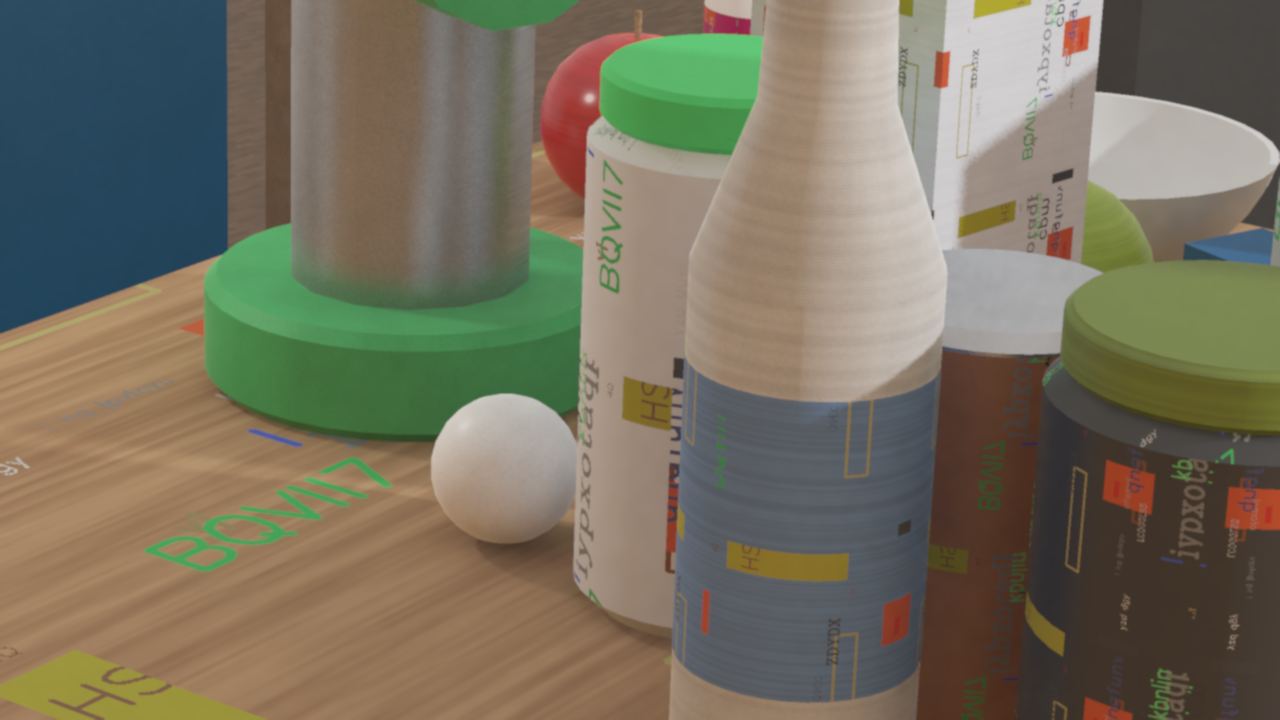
<question>Which is more close to camera, pixel column 343, row 420 or pixel column 594, row 171?</question>
<answer>Pixel column 594, row 171.</answer>
<question>Distance, the ball at column 505, row 468 to pixel column 583, row 88?</question>
<answer>0.323 m.</answer>
<question>How far off is pixel column 594, row 171 from pixel column 487, row 147?</question>
<answer>0.164 m.</answer>
<question>How far off is pixel column 699, row 609 from pixel column 833, row 665?</question>
<answer>0.034 m.</answer>
<question>What depth would a depth sensor at the camera report for the ball at column 505, row 468?</question>
<answer>0.960 m.</answer>
